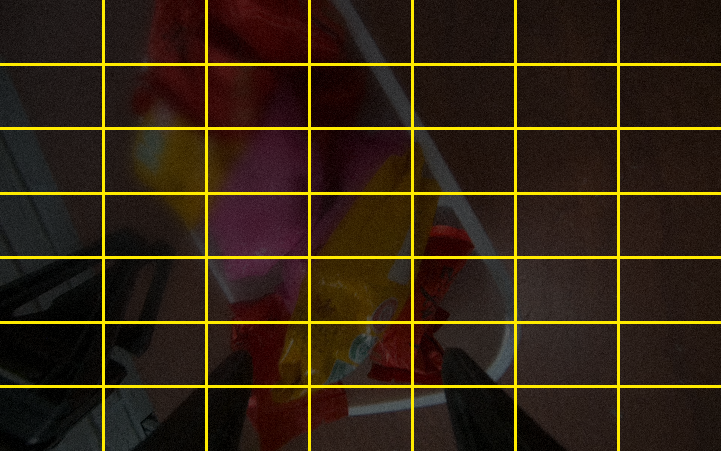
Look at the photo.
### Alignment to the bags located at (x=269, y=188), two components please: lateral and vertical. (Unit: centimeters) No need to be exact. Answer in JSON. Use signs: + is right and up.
{"right_cm": -4, "up_cm": 5}

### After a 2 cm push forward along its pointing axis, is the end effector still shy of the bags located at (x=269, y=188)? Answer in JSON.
{"value": true}

